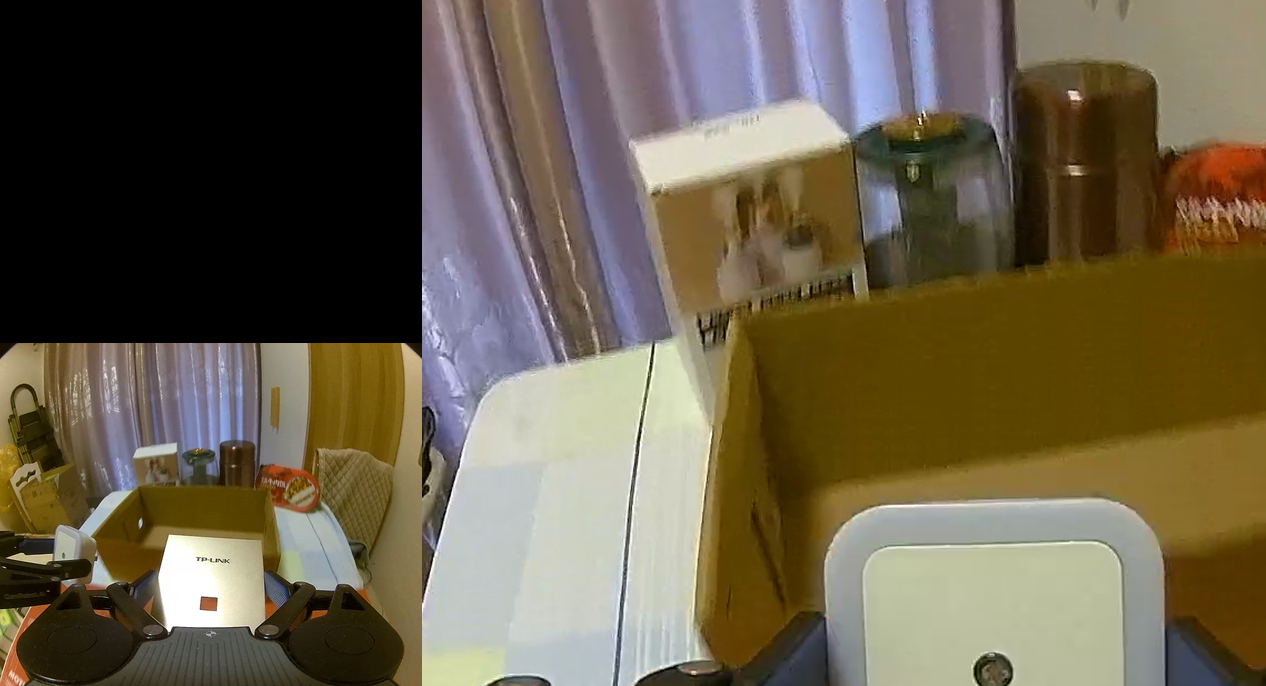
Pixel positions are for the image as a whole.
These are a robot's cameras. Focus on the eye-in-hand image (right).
The additional distance from the camera to the brown canister at (1088, 162), beyond the open cardboard box at (1022, 390), is 8 cm.
The Euclidean distance from the brown canister at (1088, 162) to the white photo carton at (749, 212) measures 23 cm.
The distance separating the point at (519, 298) and the white square night light at (994, 669) is roughly 152 cm.
The white photo carton at (749, 212) is at a depth of 51 cm.
The white square night light at (994, 669) is at a depth of 13 cm.
In this image, the depth of the point at (605, 548) is roughly 49 cm.
